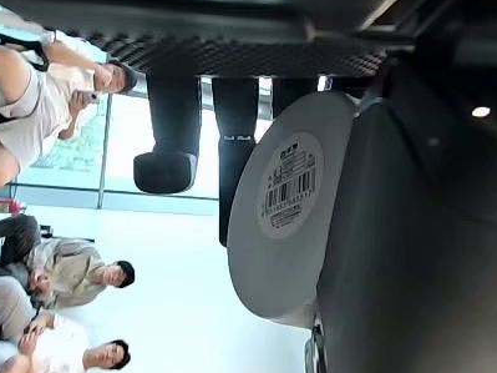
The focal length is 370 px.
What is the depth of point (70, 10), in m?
0.051
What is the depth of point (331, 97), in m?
0.098
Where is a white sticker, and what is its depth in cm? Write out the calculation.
Position in the image: (294, 172)
Opposite edges: (270, 237), (309, 134)
Apparent size = sqrt((309 - 270)^2 + (237 - 134)^2) = 110 px
Physical size: about 2.9 cm
Distance = focal length * physical size / apparent size = 370 * 2.9 / 110 = 9.8 cm
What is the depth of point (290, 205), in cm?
9.6
